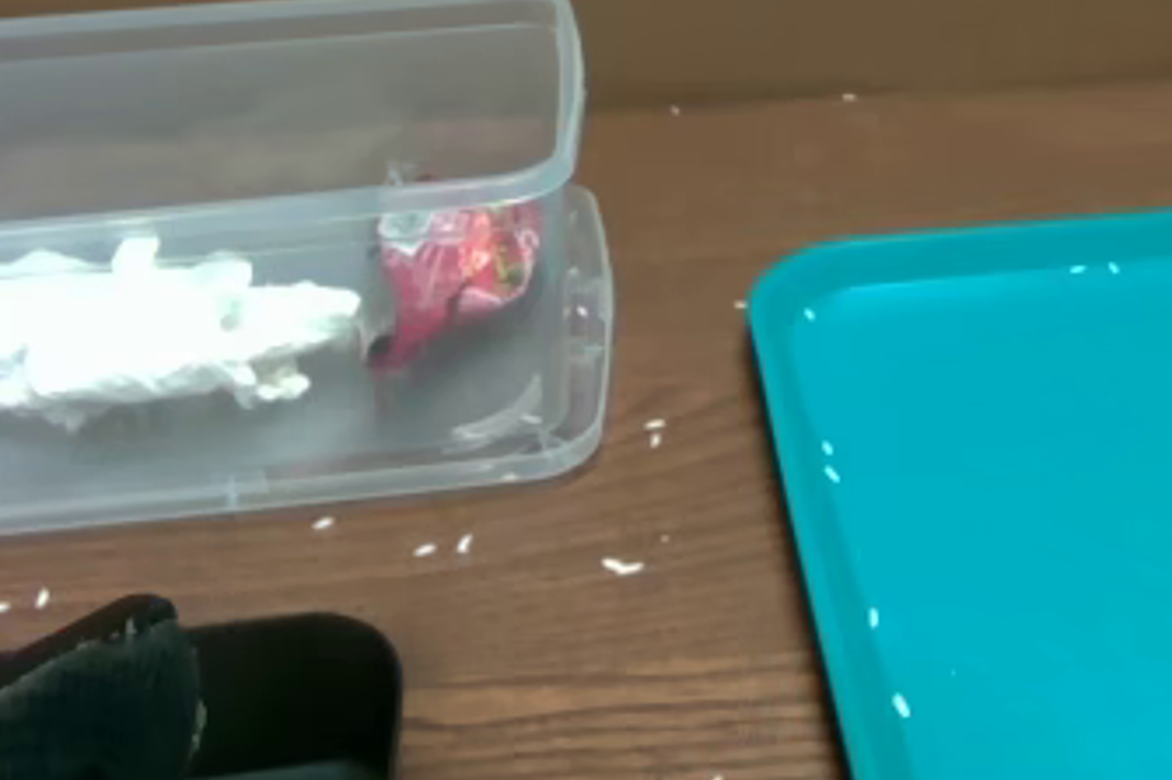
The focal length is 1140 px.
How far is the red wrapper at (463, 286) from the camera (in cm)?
32.7
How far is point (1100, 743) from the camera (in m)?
0.27
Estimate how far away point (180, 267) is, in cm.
31.5
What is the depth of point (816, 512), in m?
0.33
